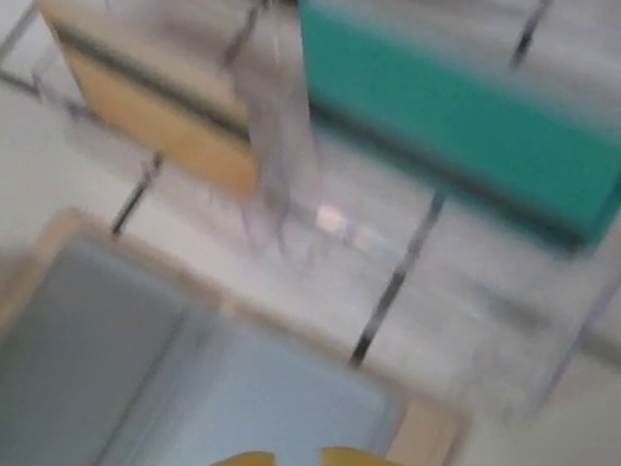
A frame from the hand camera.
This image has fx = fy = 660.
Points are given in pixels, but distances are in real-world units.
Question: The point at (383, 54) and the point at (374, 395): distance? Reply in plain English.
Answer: The Euclidean distance from the point at (383, 54) to the point at (374, 395) measures 0.100 metres.

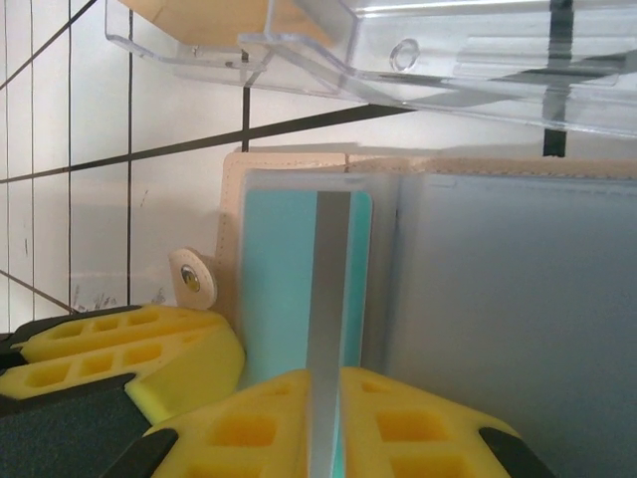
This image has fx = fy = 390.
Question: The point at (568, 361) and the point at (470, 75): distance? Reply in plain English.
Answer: The Euclidean distance from the point at (568, 361) to the point at (470, 75) measures 0.063 metres.

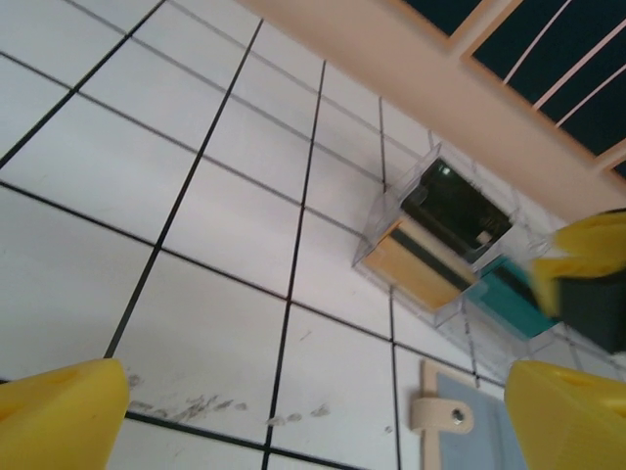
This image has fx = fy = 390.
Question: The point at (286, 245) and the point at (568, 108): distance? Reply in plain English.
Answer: The Euclidean distance from the point at (286, 245) to the point at (568, 108) measures 0.551 metres.

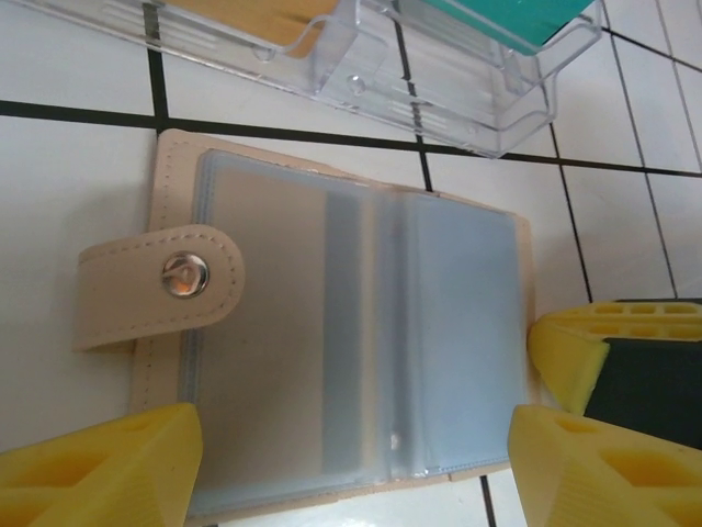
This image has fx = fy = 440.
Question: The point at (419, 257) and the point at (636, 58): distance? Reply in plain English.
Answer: The Euclidean distance from the point at (419, 257) to the point at (636, 58) measures 0.277 metres.

